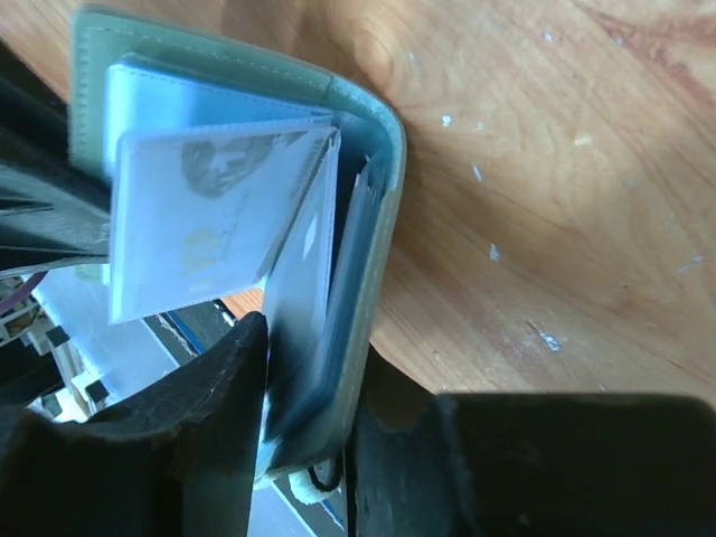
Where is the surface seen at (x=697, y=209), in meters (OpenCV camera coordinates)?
(0.060, -0.011, 0.090)

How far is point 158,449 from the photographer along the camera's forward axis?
5.3cm

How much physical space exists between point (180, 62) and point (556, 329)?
0.360 ft

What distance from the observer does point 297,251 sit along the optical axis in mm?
127

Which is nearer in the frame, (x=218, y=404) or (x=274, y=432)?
(x=218, y=404)

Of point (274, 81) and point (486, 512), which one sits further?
point (274, 81)

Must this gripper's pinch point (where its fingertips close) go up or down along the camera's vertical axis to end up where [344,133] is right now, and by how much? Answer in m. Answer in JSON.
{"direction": "up", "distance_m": 0.050}

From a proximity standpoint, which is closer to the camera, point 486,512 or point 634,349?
point 486,512

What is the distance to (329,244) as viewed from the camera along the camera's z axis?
0.360 ft

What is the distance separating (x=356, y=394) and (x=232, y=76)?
7.6 centimetres

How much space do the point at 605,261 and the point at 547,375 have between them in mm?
39

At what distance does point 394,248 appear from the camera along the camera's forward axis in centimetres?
14.7

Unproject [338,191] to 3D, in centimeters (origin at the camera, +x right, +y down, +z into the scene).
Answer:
(-0.5, -2.0, 12.3)

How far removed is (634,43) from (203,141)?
0.265 feet

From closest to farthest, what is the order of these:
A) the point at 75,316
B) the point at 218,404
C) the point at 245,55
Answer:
the point at 218,404
the point at 245,55
the point at 75,316

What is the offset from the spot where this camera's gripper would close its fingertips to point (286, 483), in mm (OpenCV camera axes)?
(-29, 126, 168)

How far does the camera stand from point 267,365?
0.133 m

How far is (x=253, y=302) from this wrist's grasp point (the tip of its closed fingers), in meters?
0.084

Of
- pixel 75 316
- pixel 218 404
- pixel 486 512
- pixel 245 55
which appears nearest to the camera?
pixel 486 512

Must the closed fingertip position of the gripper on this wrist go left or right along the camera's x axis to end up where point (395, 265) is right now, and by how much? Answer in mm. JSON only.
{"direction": "right", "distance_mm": 30}

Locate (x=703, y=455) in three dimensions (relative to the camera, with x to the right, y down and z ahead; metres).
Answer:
(0.023, 0.013, 0.034)

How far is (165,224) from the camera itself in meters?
0.112

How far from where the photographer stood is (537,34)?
0.093 metres

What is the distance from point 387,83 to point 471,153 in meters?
0.028

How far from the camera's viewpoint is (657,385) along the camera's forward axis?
112 millimetres

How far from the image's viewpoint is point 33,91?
0.121 meters

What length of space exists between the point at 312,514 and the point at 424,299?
0.737 feet
